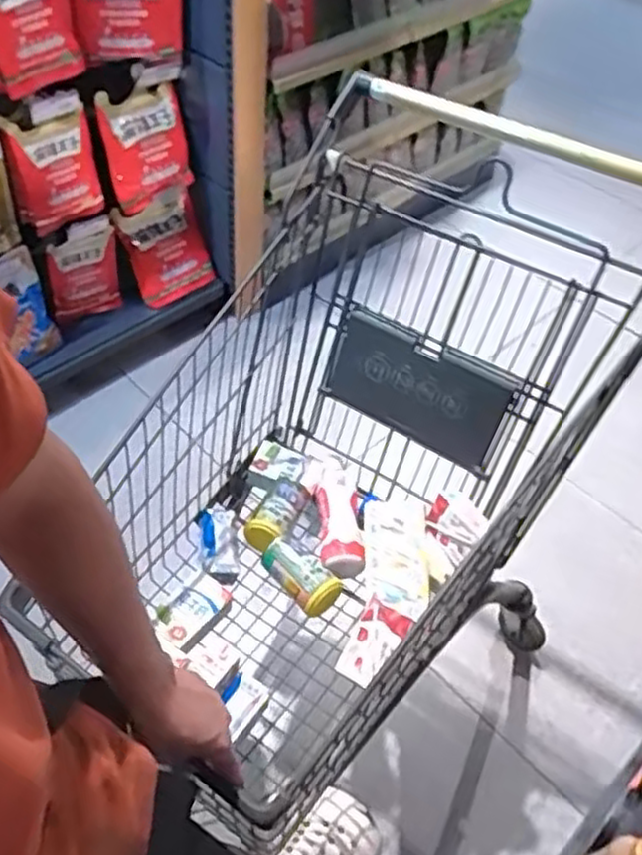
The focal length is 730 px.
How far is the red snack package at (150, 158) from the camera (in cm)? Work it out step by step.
Endpoints: (102, 92), (131, 216)
True size: about 30.0 cm
Size in pixels = sqrt((131 - 102)^2 + (216 - 92)^2) = 127 px
Depth = focal length * true size / size in pixels = 730 * 30.0 / 127 = 172.4 cm
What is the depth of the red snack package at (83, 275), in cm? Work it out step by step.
Endpoints: (76, 222), (93, 315)
True size: about 22.9 cm
Size in pixels = sqrt((93 - 76)^2 + (315 - 222)^2) = 95 px
Depth = focal length * true size / size in pixels = 730 * 22.9 / 95 = 176.0 cm
